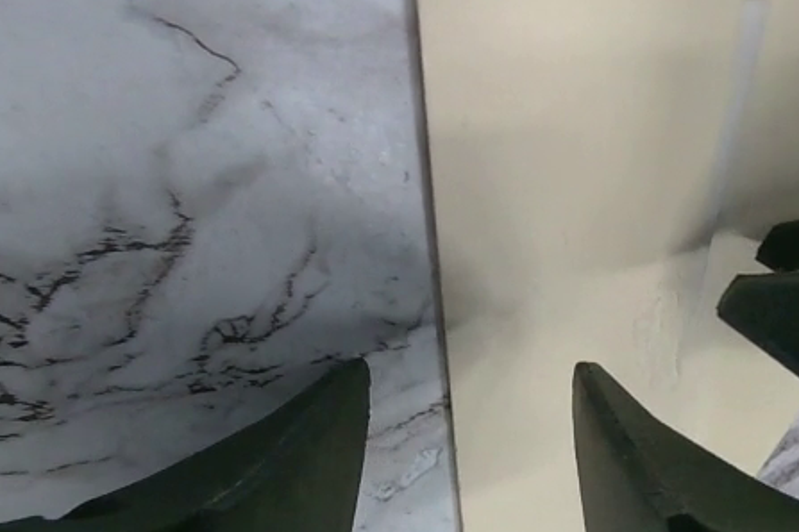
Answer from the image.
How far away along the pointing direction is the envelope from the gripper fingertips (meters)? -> 0.065 m
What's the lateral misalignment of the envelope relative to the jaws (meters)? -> Right: 0.043 m
